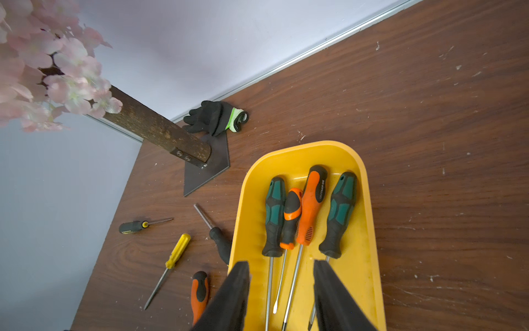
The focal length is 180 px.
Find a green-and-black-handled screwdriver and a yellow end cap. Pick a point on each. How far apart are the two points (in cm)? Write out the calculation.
Green-and-black-handled screwdriver: pixel (344, 193), depth ≈ 22.7 cm
Yellow end cap: pixel (182, 243), depth ≈ 37.2 cm
Difference in the image plane ≈ 29.2 cm
Depth difference = 37.2 - 22.7 = 14.5 cm
Distance = √(difference in the image plane² + depth difference²) = √(29.2² + 14.5²) = 32.6 cm
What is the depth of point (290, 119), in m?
0.37
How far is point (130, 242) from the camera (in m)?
0.51
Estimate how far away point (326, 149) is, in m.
0.23
